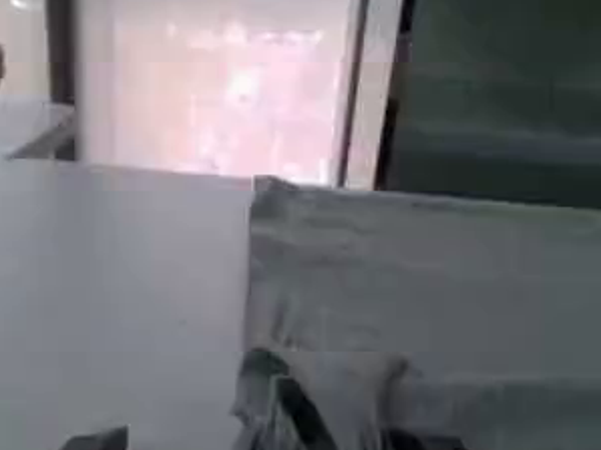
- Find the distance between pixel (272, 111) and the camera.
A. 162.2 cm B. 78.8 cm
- A. 162.2 cm
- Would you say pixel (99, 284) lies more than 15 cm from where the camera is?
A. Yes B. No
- A. Yes
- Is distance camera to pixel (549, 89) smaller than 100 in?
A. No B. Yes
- B. Yes
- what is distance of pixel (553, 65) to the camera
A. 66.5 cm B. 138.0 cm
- B. 138.0 cm
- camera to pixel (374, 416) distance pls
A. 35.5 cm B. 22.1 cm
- B. 22.1 cm
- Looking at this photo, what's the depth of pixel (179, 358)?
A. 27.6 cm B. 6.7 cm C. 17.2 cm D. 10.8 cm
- A. 27.6 cm
